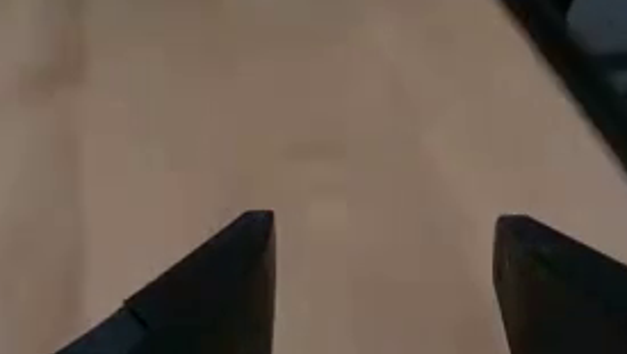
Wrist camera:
Question: The spot at pixel <557, 213> and the spot at pixel <493, 99>: which one is nearer to the camera?
Answer: The closer one is the spot at pixel <557, 213>.

Question: From the camera, how far is the spot at pixel <463, 115>? (in centimetres)
Answer: It's roughly 22.3 centimetres from the lens.

Question: Report the point-to-point distance between the spot at pixel <448, 282> and the spot at pixel <463, 115>. (in centimetres)
Answer: approx 6.3 centimetres

Question: Estimate the camera's range to the spot at pixel <448, 282>. (in centimetres)
Answer: Its depth is about 18.0 centimetres.

Question: what depth is the spot at pixel <247, 318> at
(in centimetres)
Answer: It's about 8.4 centimetres away.

